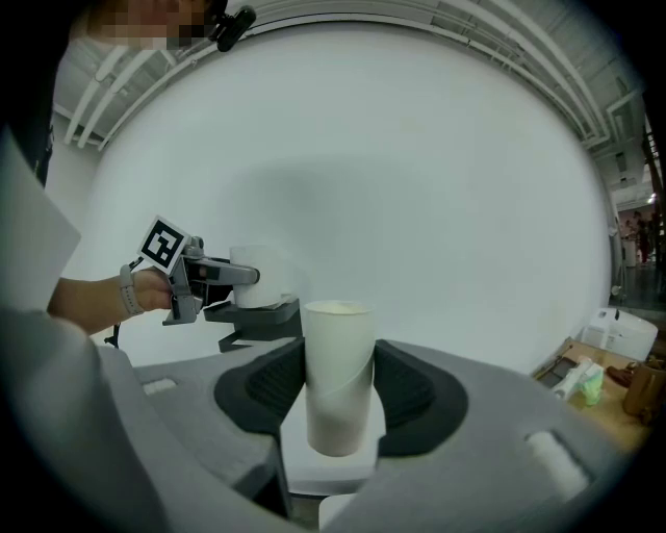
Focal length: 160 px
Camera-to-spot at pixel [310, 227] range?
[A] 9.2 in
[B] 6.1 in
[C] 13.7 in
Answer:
C
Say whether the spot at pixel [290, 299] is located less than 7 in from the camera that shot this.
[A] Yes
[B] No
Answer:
B
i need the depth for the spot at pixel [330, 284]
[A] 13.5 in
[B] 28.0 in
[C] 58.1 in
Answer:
A
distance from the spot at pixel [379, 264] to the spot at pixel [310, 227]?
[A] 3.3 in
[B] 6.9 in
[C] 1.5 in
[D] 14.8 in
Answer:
B
